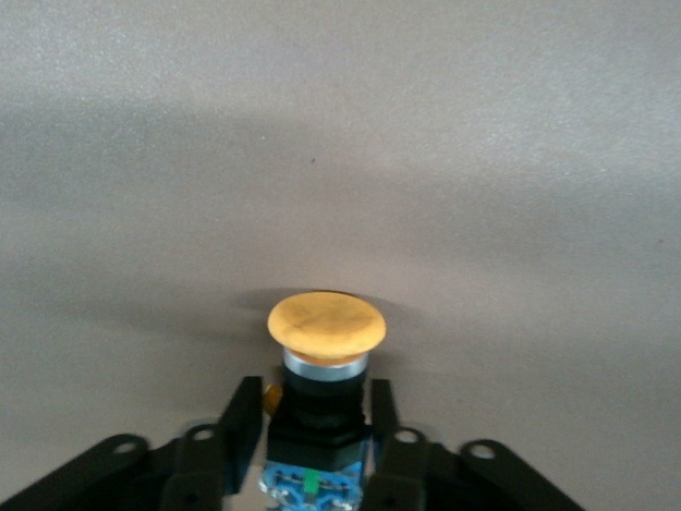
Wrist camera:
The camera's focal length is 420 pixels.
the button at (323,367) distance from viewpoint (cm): 13.6
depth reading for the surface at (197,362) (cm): 16.6
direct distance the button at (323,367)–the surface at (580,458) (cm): 12.3
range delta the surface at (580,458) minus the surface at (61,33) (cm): 4.0
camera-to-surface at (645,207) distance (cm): 14.6
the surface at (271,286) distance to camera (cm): 15.6
